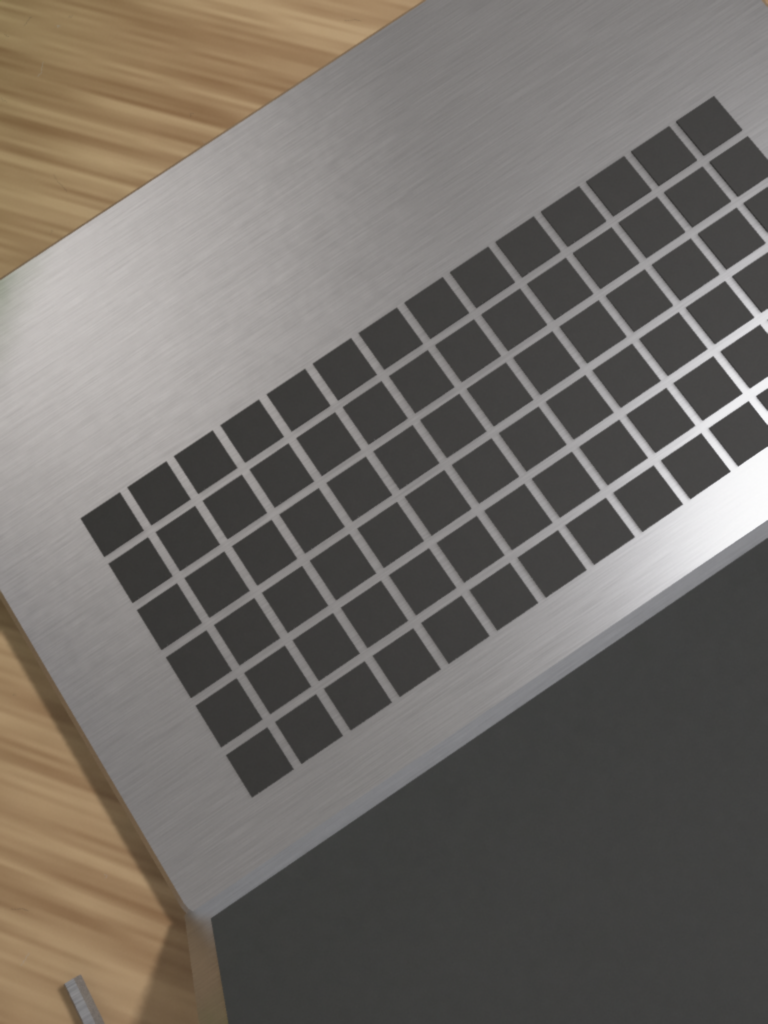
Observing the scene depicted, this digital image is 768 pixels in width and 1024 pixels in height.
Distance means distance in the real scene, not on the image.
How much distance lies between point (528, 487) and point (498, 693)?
0.068 meters

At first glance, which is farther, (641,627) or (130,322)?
(130,322)

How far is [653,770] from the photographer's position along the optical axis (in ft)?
1.074

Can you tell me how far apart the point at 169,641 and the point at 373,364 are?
0.116 meters

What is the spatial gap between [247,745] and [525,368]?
0.155 metres

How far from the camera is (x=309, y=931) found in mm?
350

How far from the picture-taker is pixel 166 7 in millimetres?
474

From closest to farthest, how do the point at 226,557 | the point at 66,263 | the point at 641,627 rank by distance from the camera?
the point at 641,627 < the point at 226,557 < the point at 66,263

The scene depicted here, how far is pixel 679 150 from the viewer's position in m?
0.427

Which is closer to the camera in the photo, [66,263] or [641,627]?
[641,627]

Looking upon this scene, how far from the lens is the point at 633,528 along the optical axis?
0.402 meters

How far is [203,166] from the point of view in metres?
0.445

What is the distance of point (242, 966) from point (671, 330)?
0.242 m

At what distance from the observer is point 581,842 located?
32.0 centimetres

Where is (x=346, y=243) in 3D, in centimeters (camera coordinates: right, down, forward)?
(-1.3, -9.4, 43.3)

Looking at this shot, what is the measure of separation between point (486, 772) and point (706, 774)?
0.241ft

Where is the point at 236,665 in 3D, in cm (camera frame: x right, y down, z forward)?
(-4.8, 5.0, 40.5)

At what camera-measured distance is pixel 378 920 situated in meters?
0.337

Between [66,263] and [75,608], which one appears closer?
[75,608]

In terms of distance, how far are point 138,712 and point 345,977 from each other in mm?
121

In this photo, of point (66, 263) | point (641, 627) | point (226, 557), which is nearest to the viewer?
point (641, 627)

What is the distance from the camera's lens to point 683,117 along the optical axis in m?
0.429

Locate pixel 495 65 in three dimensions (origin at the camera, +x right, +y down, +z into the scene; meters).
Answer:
(0.040, -0.159, 0.442)
